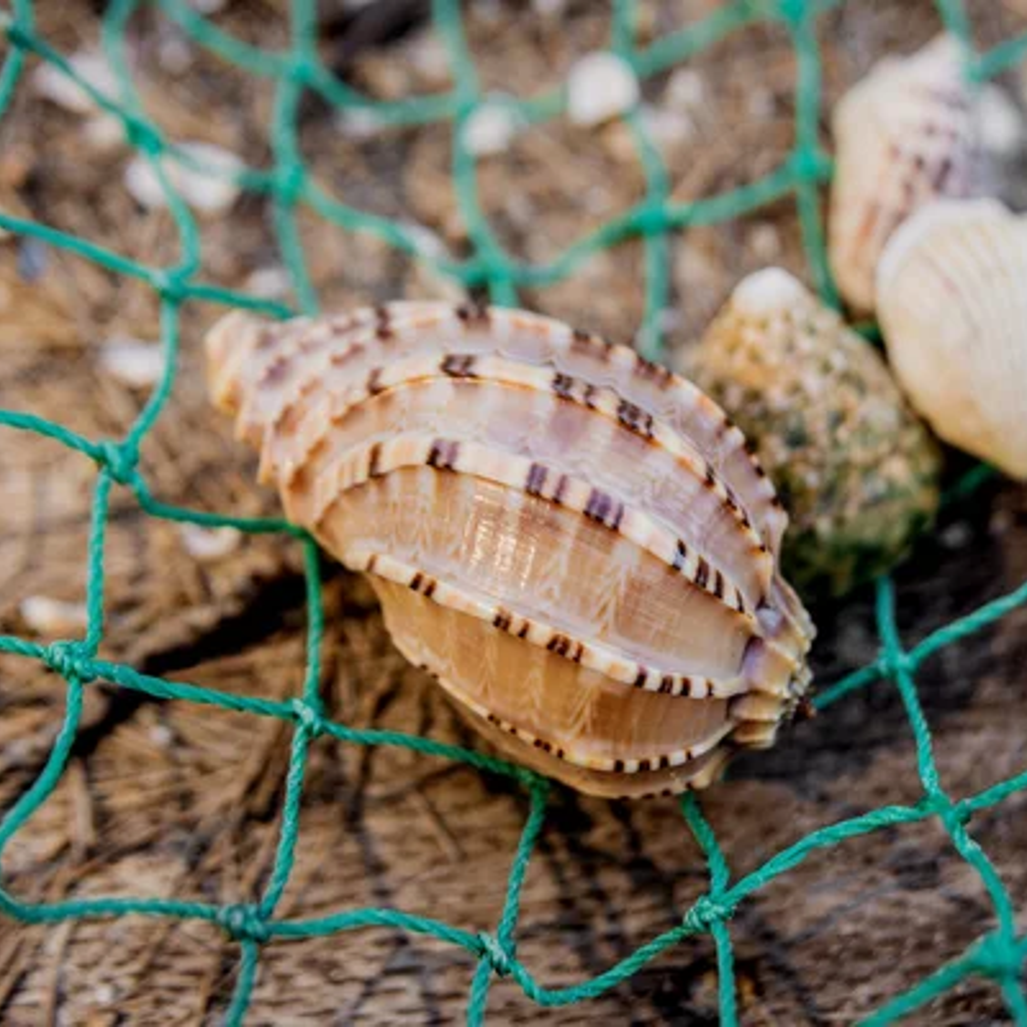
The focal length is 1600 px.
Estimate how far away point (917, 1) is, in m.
0.218
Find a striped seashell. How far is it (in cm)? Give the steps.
Pixel: (537, 530)
Endpoints: (234, 314), (779, 720)
Size in pixels = sqrt((779 - 234)^2 + (720 - 314)^2) = 680 px
Actual size ≈ 6.3 cm
Depth = focal length * actual size / size in pixels = 1600 * 6.3 / 680 = 14.8 cm
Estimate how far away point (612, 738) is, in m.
0.149
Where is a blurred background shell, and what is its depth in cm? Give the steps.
Pixel: (820, 430)
Endpoints: (745, 278), (889, 566)
Size in pixels = sqrt((889 - 745)^2 + (566 - 278)^2) = 322 px
Actual size ≈ 3.4 cm
Depth = focal length * actual size / size in pixels = 1600 * 3.4 / 322 = 16.9 cm
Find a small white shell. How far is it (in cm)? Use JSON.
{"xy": [1010, 335], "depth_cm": 17.2}
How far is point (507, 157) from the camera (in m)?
0.211
